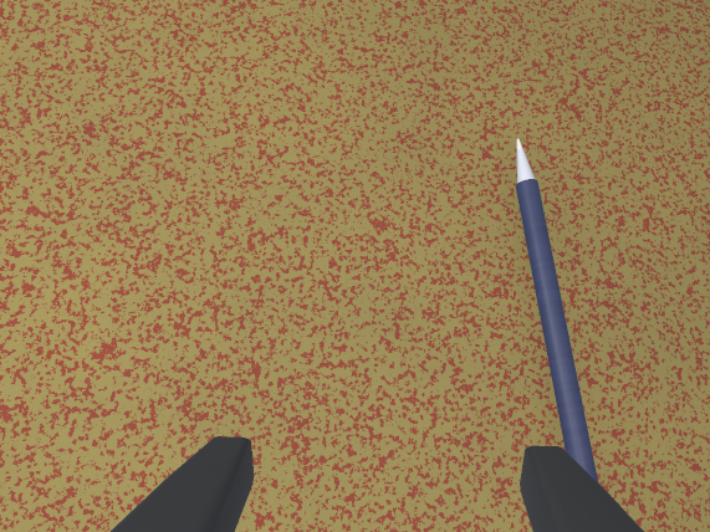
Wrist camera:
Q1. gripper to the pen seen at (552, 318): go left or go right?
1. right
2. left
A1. 1. right

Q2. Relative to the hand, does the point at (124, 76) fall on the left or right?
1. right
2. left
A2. 2. left

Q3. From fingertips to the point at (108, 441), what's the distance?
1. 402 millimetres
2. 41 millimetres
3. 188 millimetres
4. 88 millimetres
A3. 4. 88 millimetres

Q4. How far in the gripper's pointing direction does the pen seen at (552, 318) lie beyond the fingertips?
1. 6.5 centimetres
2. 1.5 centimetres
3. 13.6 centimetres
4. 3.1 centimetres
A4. 1. 6.5 centimetres

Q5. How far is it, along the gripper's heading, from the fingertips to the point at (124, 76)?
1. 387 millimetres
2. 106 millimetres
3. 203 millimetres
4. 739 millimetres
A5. 2. 106 millimetres

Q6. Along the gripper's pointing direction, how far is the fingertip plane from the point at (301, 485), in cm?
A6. 2.9 centimetres.

